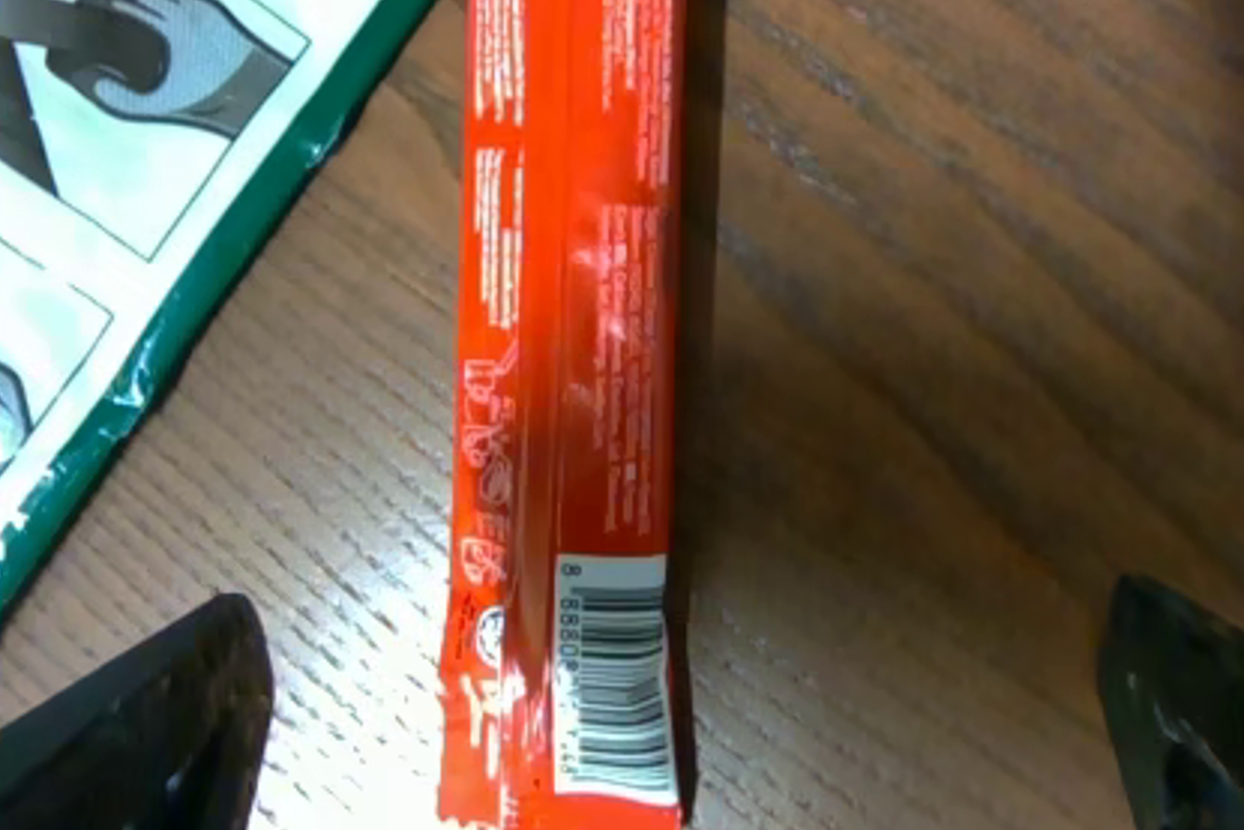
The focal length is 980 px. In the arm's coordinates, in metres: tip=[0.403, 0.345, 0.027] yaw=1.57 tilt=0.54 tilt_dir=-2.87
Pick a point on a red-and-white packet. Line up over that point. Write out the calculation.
Red-and-white packet: pixel (559, 747)
Going straight down, the gripper lands at: (705, 609)
Offset right in the picture ≈ -0.017 m
Offset up in the picture ≈ -0.016 m
Picture right, in the arm's axes = (cos(yaw), sin(yaw)) = (cos(1.57), sin(1.57)) = (0.001, 1.000)
Picture up, in the arm's axes = (-sin(yaw), cos(yaw)) = (-1.000, 0.001)
Move = offset right · picture right + offset up · picture up = -0.017 · (0.001, 1.000) + (-0.016) · (-1.000, 0.001) = (0.016, -0.017) m
Goal = tip + move = (0.403, 0.345) + (0.016, -0.017) = (0.419, 0.328) m
Distance to move = √(0.016² + (-0.017)²) = 0.023 m
Lined up to begin with (within 0.02 m)? 0.023 ≥ 0.02, so no
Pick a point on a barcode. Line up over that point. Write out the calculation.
Barcode: pixel (610, 636)
Going straight down, the gripper lands at: (705, 609)
Offset right in the picture ≈ -0.010 m
Offset up in the picture ≈ -0.002 m
Picture right, in the arm's axes = (cos(yaw), sin(yaw)) = (cos(1.57), sin(1.57)) = (0.001, 1.000)
Picture up, in the arm's axes = (-sin(yaw), cos(yaw)) = (-1.000, 0.001)
Move = offset right · picture right + offset up · picture up = -0.010 · (0.001, 1.000) + (-0.002) · (-1.000, 0.001) = (0.002, -0.010) m
Goal = tip + move = (0.403, 0.345) + (0.002, -0.010) = (0.405, 0.335) m
Distance to move = √(0.002² + (-0.010)²) = 0.010 m
Lined up to begin with (within 0.02 m)? 0.010 < 0.02, so yes
